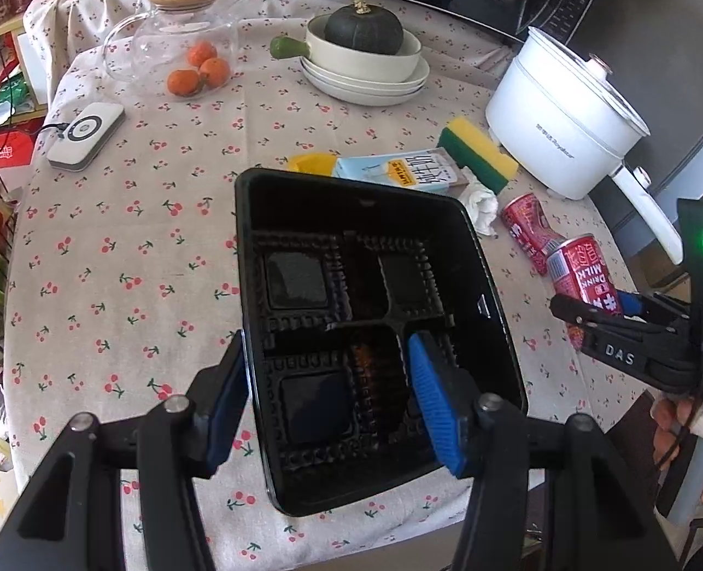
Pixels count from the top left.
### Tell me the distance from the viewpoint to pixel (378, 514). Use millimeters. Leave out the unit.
186

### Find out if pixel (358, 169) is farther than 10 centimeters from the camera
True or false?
true

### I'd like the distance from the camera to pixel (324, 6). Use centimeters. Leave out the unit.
35.9

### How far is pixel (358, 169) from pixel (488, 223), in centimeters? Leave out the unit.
15.4

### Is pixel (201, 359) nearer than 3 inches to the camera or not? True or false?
false

